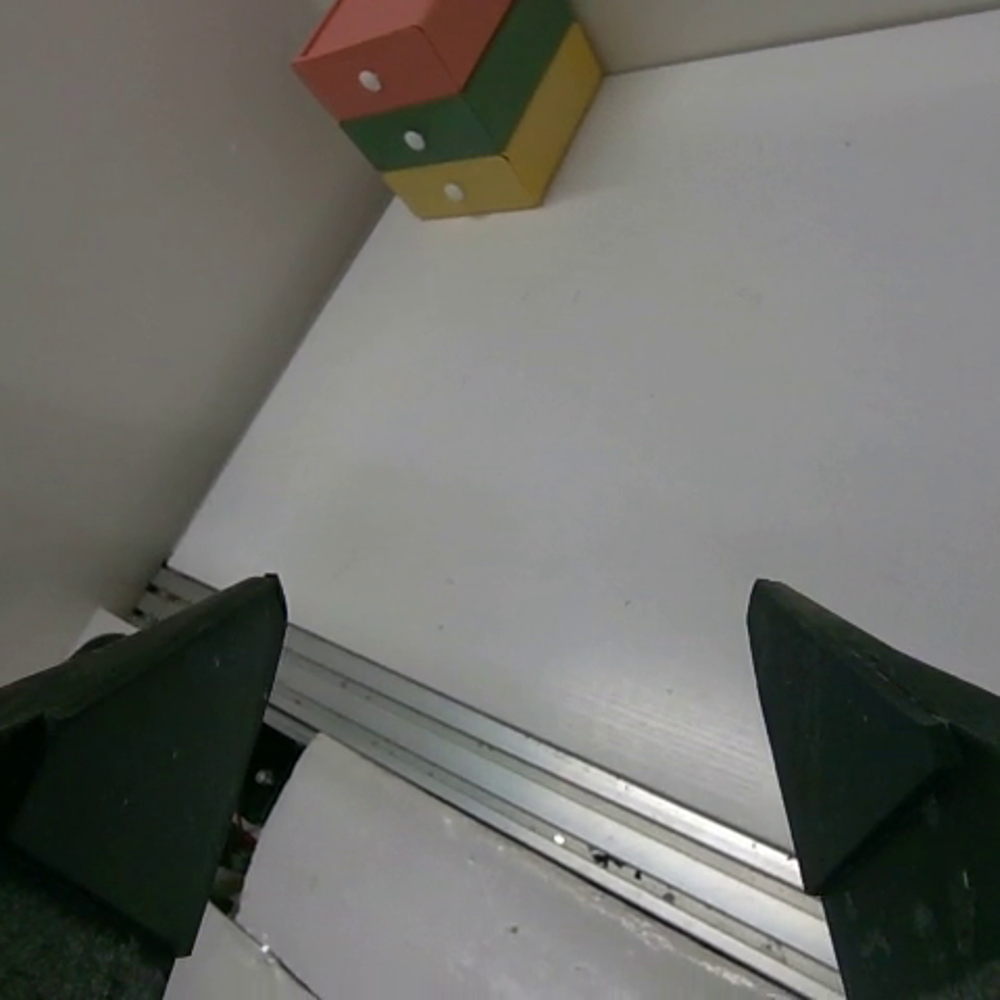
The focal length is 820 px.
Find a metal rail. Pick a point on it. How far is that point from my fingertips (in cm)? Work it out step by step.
Where the fingertips would meet: pixel (511, 599), depth ≈ 14.9 cm
Metal rail: pixel (703, 876), depth ≈ 47.2 cm
Ahead = object depth − fingertip depth = 47.2 − 14.9 = 32.3 cm
Right of the fingertips ≈ 9.9 cm
Down from the fingertips ≈ 20.2 cm
Distance = √(ahead² + right² + down²) = √(32.3² + 9.9² + 20.2²) = 39.4 cm
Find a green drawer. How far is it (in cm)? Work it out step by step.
Location: (463, 126)
Edges: (378, 167), (561, 39)
Size in the image = √((561 − 378)² + (167 − 39)²) = 223 px
True size ≈ 23.5 cm
Distance = focal length × true size ÷ size in the image = 820 × 23.5 ÷ 223 = 86.4 cm
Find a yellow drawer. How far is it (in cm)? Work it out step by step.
Location: (505, 182)
Edges: (425, 217), (598, 80)
Size in the image = √((598 − 425)² + (217 − 80)²) = 221 px
True size ≈ 24.8 cm
Distance = focal length × true size ÷ size in the image = 820 × 24.8 ÷ 221 = 92.0 cm
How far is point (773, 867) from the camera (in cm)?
45.5
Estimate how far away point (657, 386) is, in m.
0.664
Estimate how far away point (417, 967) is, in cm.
52.2
